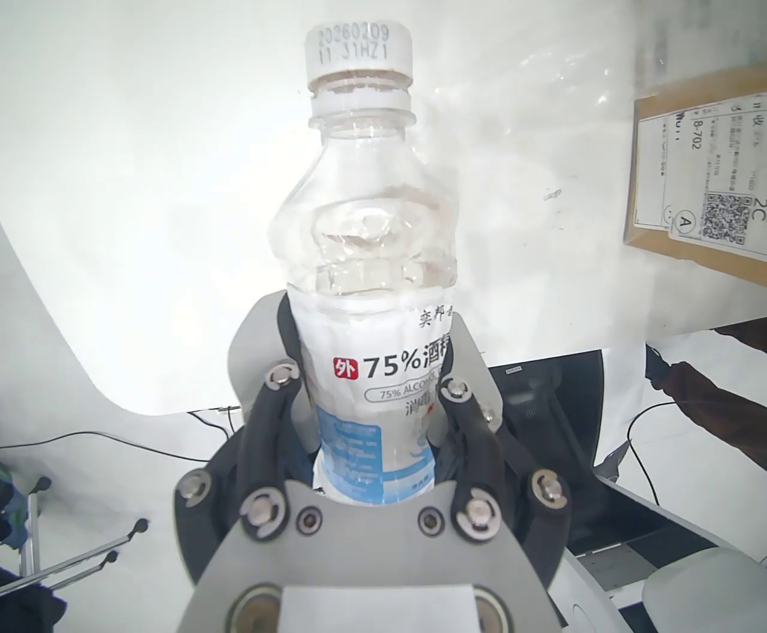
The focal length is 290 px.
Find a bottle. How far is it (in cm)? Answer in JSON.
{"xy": [363, 236], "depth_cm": 7.8}
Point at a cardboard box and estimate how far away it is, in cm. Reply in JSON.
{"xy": [643, 236], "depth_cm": 21.0}
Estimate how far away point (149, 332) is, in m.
0.246
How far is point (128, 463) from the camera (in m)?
1.164
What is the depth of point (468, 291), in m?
0.240
